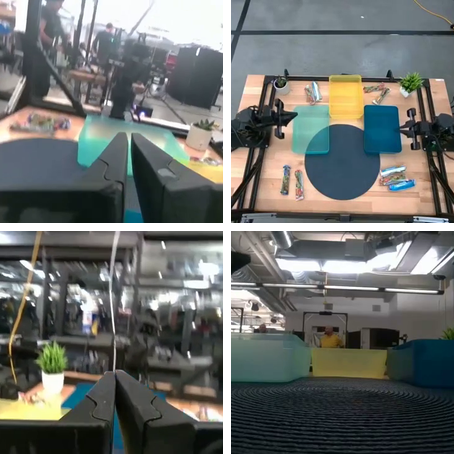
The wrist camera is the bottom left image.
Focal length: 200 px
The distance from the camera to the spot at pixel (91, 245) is 3.02 m.
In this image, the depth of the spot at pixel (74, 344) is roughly 1.10 m.
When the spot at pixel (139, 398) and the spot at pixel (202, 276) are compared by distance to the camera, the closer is the spot at pixel (139, 398).
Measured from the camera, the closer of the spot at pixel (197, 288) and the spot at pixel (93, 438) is the spot at pixel (93, 438).
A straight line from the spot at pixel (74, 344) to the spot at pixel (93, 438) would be 1.09 m long.
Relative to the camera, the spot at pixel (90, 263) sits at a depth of 3.18 m.
